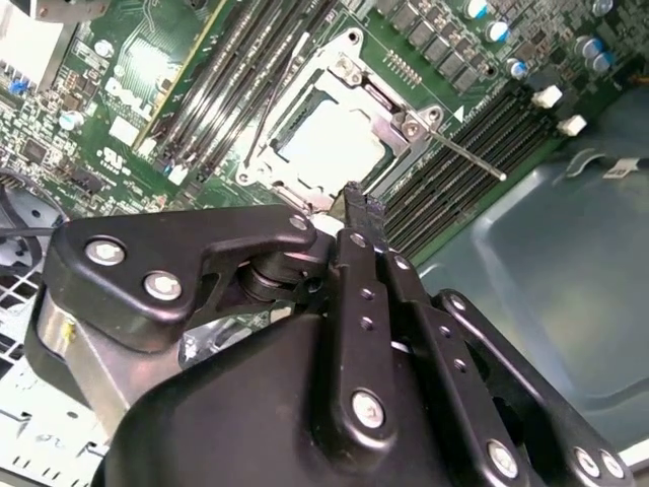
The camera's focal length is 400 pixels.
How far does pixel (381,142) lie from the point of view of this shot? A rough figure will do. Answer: 211 mm
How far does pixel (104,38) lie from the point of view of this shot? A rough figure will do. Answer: 196 mm
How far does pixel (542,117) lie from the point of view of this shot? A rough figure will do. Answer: 198 mm
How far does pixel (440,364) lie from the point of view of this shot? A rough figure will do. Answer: 81 mm
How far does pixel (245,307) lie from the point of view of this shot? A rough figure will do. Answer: 106 mm
